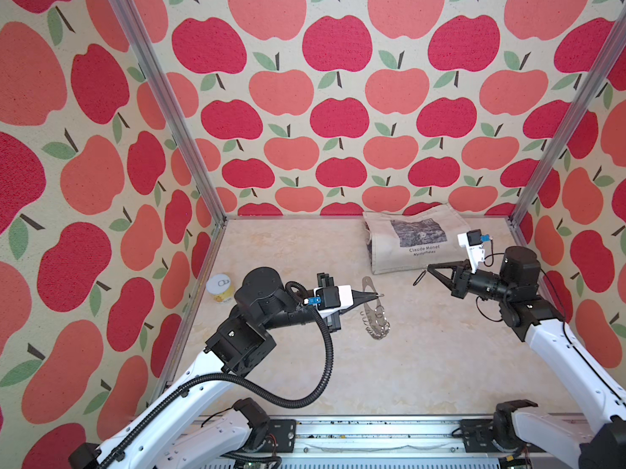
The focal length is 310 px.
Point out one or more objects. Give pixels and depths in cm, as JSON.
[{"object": "yellow tin can", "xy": [220, 286], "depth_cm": 97.2}, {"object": "perforated cable tray", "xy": [393, 467], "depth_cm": 71.4}]
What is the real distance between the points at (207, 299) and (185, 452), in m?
0.54
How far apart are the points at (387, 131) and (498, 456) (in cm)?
94.5
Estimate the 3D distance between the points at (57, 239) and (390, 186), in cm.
94.7
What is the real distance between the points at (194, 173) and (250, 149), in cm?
22.3
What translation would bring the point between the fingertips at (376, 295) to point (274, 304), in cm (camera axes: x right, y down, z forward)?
-16.2, 0.0, -8.5
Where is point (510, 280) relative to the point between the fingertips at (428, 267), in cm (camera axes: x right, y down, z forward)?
13.2, 1.7, -12.7
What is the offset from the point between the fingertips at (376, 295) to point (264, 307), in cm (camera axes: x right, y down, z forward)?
-17.6, 0.5, -8.6
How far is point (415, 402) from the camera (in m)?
0.80
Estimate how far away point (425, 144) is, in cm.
105.2
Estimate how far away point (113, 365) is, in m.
0.71
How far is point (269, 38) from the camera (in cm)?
82.1
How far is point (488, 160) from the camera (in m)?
1.08
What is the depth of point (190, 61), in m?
0.85
